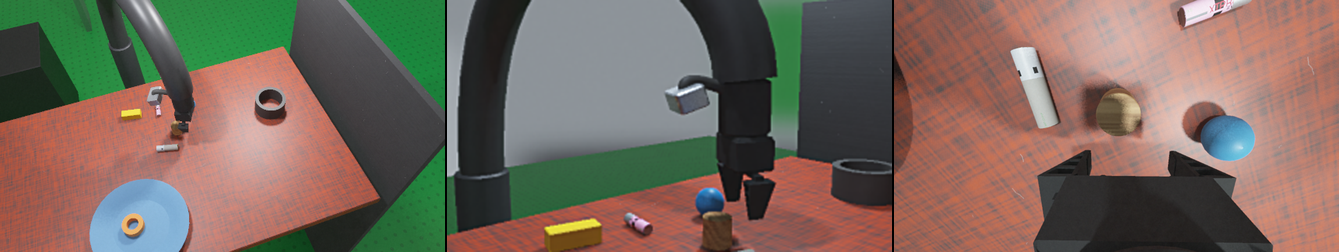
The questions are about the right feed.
Relative to the camera, is the surface at (1269, 232) farther off than the battery at (1035, 86)?
A) Yes B) No

A

Relative to the camera, is the surface at (1050, 138) farther off than the cylinder at (1118, 112)?
A) No B) Yes

B

Relative to the camera, is the surface at (1238, 97) farther off than the ball at (1228, 138)?
A) No B) Yes

B

please estimate depth for the surface at (1315, 44)
A) 7.3 cm B) 14.3 cm

B

What distance is the surface at (902, 13) from the camera at?
A) 13.6 cm B) 49.7 cm C) 26.0 cm

A

Is it the case that the surface at (945, 228) is closer to the camera than the surface at (1262, 26)?
A) No B) Yes

A

Work out how far the battery at (1035, 86) is from the cylinder at (1118, 112).
A) 3.7 cm B) 7.1 cm

B

